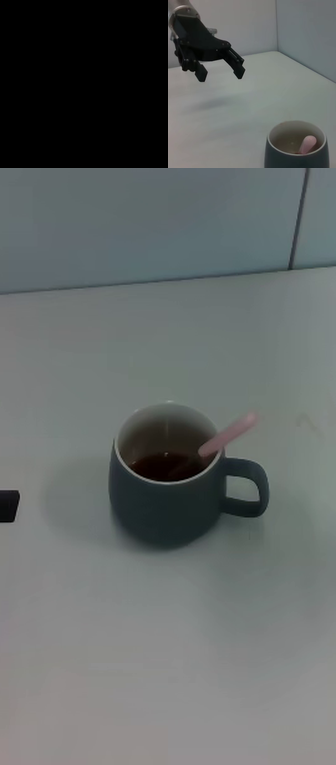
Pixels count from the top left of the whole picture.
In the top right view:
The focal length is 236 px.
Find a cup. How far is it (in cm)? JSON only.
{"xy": [297, 160], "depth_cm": 28.7}
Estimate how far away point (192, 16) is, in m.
0.467
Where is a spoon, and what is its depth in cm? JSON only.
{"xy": [307, 144], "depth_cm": 28.3}
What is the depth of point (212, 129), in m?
0.486
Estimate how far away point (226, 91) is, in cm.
64.2
